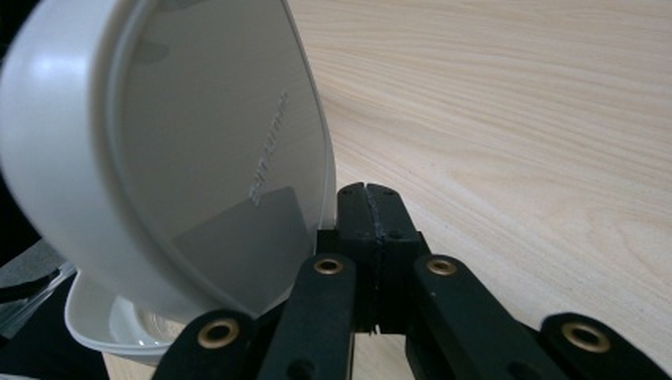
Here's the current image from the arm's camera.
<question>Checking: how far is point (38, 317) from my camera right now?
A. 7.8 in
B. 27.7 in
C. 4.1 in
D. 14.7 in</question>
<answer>D. 14.7 in</answer>
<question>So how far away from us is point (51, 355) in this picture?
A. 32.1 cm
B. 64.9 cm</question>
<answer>A. 32.1 cm</answer>
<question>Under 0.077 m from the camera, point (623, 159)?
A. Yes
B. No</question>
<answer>B. No</answer>
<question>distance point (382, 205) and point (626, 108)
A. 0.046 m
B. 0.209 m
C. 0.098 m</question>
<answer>B. 0.209 m</answer>
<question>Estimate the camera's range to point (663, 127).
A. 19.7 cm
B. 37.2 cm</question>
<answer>A. 19.7 cm</answer>
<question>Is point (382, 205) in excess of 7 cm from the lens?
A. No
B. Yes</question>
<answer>B. Yes</answer>
